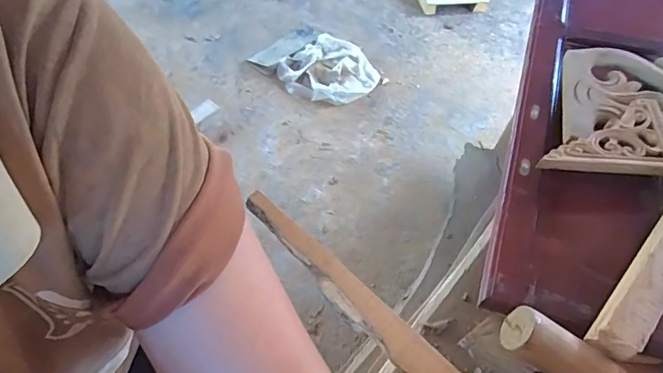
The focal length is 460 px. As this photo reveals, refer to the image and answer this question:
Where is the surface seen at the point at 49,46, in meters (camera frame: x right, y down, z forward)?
(-0.111, -0.055, 0.182)

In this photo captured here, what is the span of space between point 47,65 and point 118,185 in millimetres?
54

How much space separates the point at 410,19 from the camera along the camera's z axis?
2.217 metres

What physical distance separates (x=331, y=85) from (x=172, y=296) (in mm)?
1696

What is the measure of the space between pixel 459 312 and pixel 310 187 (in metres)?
1.007

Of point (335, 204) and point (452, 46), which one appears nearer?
point (335, 204)

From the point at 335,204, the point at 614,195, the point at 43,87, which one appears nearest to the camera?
the point at 43,87

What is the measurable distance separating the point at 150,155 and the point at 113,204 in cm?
2.6

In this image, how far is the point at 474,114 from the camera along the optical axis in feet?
6.019

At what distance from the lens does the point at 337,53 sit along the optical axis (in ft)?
6.515

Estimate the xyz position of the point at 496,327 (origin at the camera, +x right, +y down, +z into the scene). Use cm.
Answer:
(18.2, 15.6, 51.5)

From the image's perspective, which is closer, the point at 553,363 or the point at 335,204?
the point at 553,363

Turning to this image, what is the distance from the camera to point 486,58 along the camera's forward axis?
2.073 meters

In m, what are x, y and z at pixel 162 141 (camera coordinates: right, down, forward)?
(-0.078, -0.021, 0.213)

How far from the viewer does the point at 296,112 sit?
1.815m

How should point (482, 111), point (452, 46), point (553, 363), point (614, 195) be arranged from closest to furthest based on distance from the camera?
point (553, 363) → point (614, 195) → point (482, 111) → point (452, 46)

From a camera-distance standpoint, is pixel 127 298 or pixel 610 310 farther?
pixel 610 310

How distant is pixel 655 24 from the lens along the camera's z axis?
0.836 meters

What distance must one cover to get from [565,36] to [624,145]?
0.282m

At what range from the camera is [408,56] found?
6.661 ft

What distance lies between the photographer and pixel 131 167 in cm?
20.0

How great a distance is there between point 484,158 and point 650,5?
451 mm

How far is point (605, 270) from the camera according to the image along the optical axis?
532 mm
